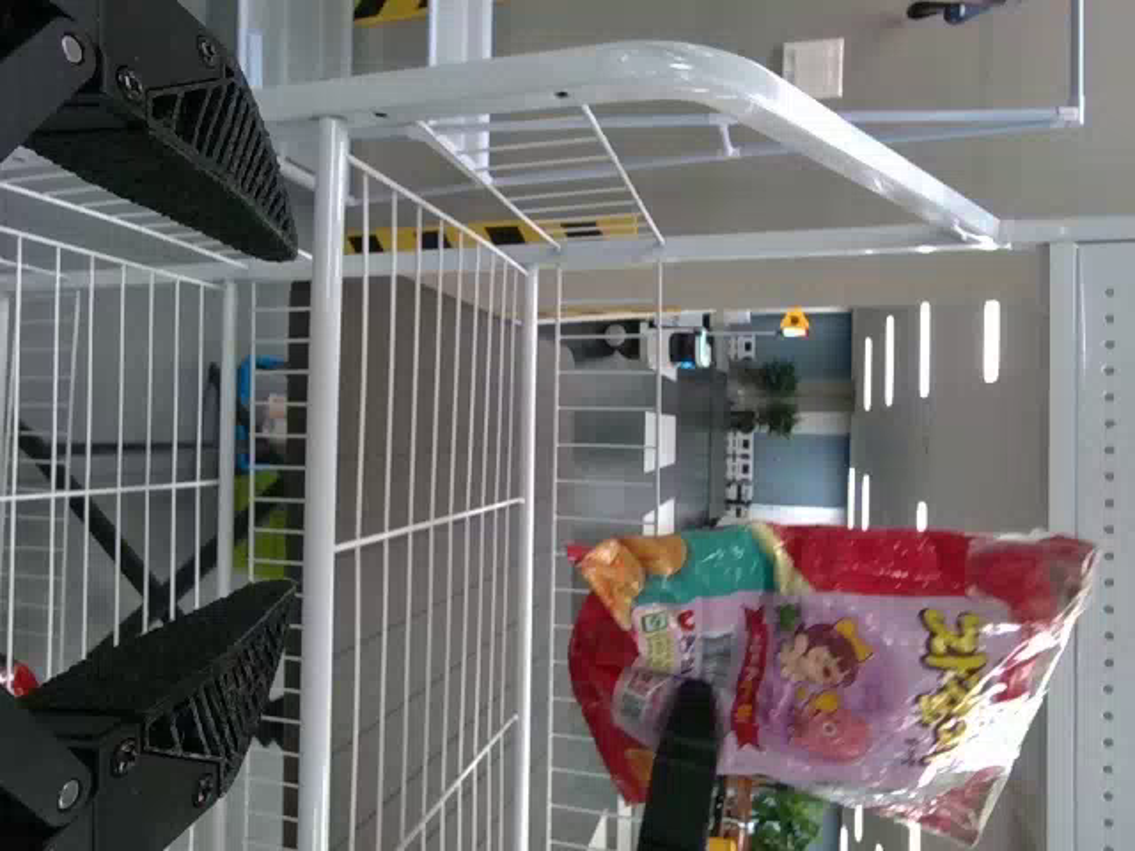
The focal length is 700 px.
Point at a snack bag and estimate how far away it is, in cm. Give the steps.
Position in the image: (832, 667)
Endpoints: (570, 673), (1045, 690)
Apparent size = sqrt((1045 - 570)^2 + (690 - 673)^2) = 475 px
True size ≈ 21.5 cm
Depth = focal length * true size / apparent size = 700 * 21.5 / 475 = 31.7 cm
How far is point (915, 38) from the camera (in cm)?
137.2
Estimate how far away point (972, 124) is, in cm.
120.2
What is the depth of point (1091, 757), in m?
0.418
